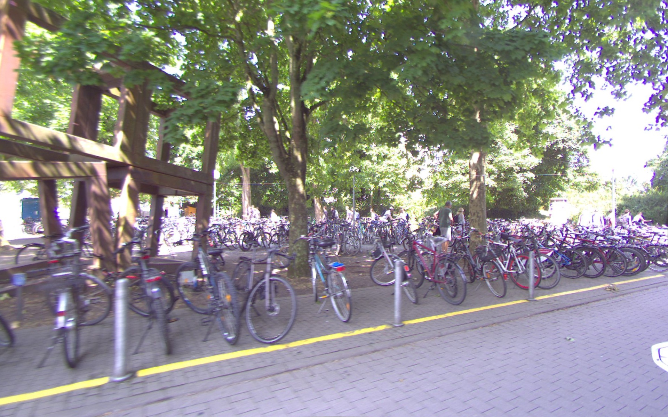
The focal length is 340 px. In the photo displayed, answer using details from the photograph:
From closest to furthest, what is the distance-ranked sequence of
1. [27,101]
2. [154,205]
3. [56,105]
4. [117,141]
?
[117,141]
[154,205]
[56,105]
[27,101]

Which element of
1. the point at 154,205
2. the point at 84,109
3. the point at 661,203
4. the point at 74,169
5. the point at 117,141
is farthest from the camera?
the point at 661,203

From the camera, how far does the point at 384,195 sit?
3366cm

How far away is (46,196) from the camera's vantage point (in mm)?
7435

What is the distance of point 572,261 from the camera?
8469 mm

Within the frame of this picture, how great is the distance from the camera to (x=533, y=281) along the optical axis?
6451mm

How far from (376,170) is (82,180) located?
70.2ft

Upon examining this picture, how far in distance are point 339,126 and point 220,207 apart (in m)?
39.7

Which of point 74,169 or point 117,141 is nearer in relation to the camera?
point 74,169

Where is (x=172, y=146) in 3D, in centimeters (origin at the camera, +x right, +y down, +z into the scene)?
(-223, -85, 465)

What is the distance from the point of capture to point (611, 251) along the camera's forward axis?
893 cm

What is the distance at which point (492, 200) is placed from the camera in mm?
34085

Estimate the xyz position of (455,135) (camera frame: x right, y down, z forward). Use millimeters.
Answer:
(1886, -1148, 5436)

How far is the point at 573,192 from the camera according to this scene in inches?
1246

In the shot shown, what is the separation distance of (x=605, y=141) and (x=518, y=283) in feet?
13.5

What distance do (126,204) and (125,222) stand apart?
0.36 meters

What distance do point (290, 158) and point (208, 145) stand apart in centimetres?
276

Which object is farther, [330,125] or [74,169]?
[74,169]

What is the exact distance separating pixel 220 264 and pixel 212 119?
5.83 metres

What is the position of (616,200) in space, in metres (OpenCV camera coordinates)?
(24.06, -0.86, 29.42)

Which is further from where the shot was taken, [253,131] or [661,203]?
[661,203]

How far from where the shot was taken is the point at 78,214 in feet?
26.0

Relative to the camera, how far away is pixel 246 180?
92.2ft
